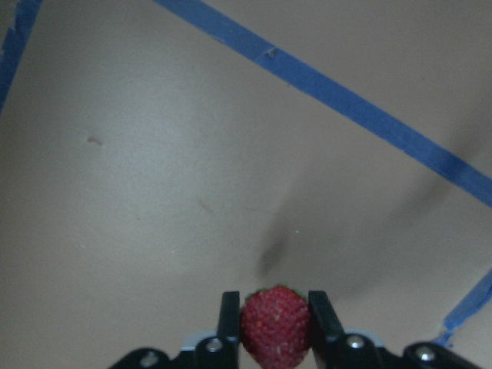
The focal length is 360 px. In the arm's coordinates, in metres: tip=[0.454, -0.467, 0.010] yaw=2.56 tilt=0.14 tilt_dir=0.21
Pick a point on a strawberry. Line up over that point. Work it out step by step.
Strawberry: at (276, 330)
Where the gripper would land: (274, 314)
Gap right in the picture ≈ 0.003 m
Gap up in the picture ≈ 0.009 m, ignoring height (the point only appears below the landing spot because of the viewpoint)
Picture right, in the arm's axes = (cos(yaw), sin(yaw)) = (cos(2.56), sin(2.56)) = (-0.836, 0.549)
Picture up, in the arm's axes = (-sin(yaw), cos(yaw)) = (-0.549, -0.836)
Move = gap right × picture right + gap up × picture up = 0.003 × (-0.836, 0.549) + 0.009 × (-0.549, -0.836) = (-0.007, -0.006) m
New position = tip + move = (0.454, -0.467) + (-0.007, -0.006) = (0.447, -0.473) m
Length of the move = √((-0.007)² + (-0.006)²) = 0.009 m
Lined up before the move (within 0.02 m)? 0.009 < 0.02, so yes
